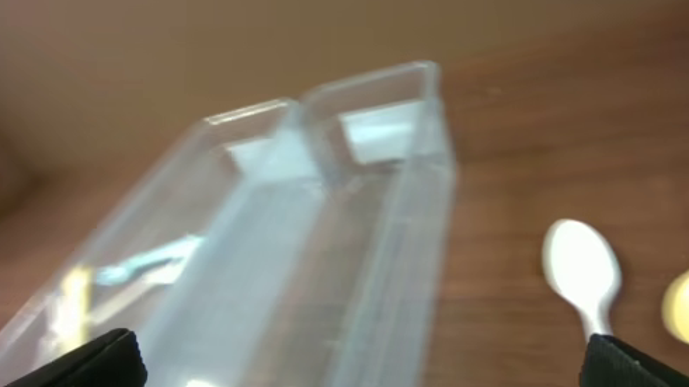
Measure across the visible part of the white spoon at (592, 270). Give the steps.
Actual size ≈ 4.1 cm
Edge pixels: (559, 294), (613, 256)
Size in the image = sqrt((613 - 559)^2 + (294 - 256)^2) = 66 px
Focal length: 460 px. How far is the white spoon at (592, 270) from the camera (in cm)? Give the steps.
Distance from the camera = focal length * actual size / size in the image = 460 * 4.1 / 66 = 28.6 cm
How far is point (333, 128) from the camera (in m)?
0.451
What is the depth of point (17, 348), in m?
0.426
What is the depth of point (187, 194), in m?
0.475
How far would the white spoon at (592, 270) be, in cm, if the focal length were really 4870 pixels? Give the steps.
Distance from the camera = focal length * actual size / size in the image = 4870 * 4.1 / 66 = 302.5 cm
